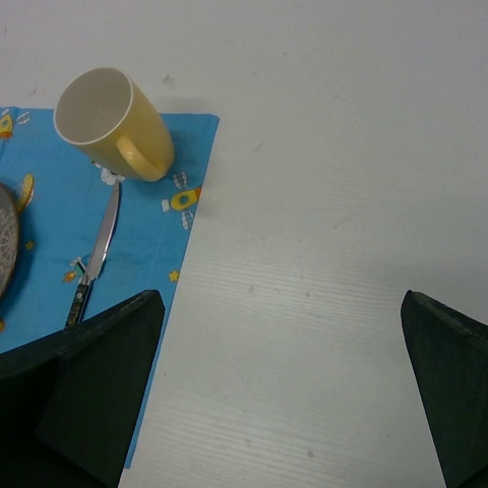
**For this image, determine the depth of the mug at (105, 116).**
About 0.383 metres

**Forward gap along the gripper's pointing direction between gripper tips and the knife at (94, 268)?**
About 0.167 metres

**Relative to where the hand is now, is the knife at (94, 268) left or right?**
Left

**left/right distance from the fingertips to the mug at (105, 116)**
0.169 metres to the left

